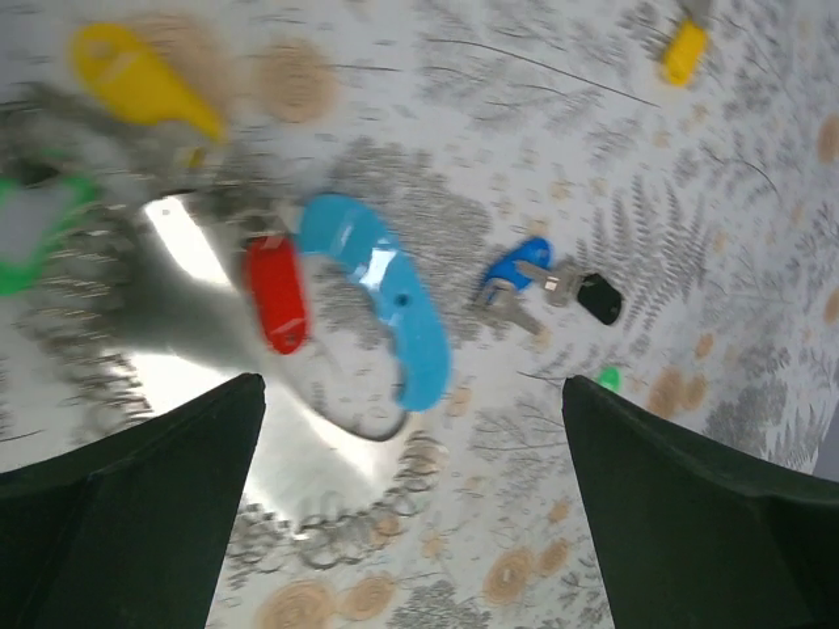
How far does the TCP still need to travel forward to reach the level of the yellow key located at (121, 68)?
Approx. 7.9 cm
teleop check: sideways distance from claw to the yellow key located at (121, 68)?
Left 8.9 cm
